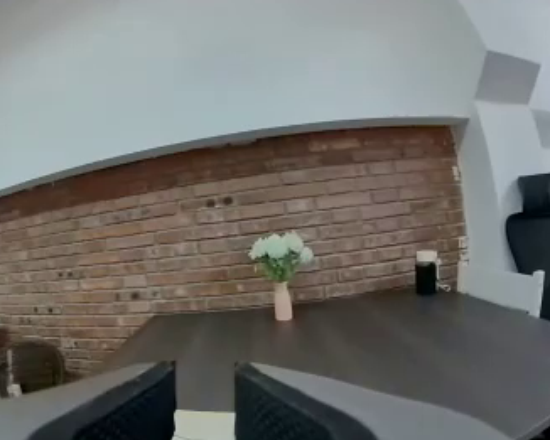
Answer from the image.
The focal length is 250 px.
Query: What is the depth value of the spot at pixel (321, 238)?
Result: About 104 cm
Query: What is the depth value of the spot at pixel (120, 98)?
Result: About 84 cm
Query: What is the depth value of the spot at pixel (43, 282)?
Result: About 89 cm
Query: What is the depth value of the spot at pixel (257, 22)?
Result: About 91 cm
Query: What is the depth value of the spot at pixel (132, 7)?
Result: About 87 cm
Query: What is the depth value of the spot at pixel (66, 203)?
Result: About 93 cm
